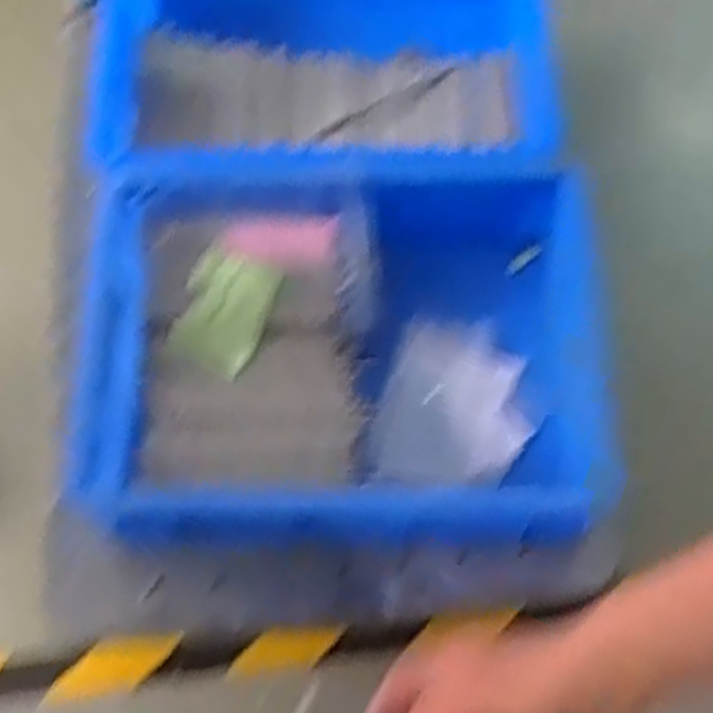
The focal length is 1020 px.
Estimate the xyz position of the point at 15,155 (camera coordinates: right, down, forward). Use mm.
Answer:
(-364, -214, 1081)

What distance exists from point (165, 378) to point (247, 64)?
0.324 meters

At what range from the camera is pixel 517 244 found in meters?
0.895

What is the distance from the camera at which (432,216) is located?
85.9 cm

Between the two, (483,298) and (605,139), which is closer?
(483,298)

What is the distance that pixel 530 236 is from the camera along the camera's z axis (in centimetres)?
88.3

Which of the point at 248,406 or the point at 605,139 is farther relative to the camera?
the point at 605,139

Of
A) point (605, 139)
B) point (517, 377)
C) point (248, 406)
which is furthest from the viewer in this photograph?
point (605, 139)

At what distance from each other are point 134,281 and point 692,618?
0.540 metres

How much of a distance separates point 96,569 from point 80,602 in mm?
31

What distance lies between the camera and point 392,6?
994mm

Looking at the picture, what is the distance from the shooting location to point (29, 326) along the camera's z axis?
1.097m

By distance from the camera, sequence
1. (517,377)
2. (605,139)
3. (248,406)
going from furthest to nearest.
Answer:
1. (605,139)
2. (517,377)
3. (248,406)

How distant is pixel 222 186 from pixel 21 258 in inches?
14.50

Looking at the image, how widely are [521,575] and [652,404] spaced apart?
124.9 centimetres

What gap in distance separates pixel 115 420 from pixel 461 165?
1.135ft

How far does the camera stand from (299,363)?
31.60 inches

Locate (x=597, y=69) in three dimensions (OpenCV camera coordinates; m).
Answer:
(0.361, -0.429, 1.524)

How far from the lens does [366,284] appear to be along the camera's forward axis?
2.798 feet

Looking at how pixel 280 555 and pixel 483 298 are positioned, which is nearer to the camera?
pixel 280 555

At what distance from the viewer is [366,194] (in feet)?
2.764

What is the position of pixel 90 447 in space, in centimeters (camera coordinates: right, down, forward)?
(-20.8, 7.2, 79.4)

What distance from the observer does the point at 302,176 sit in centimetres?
82.6
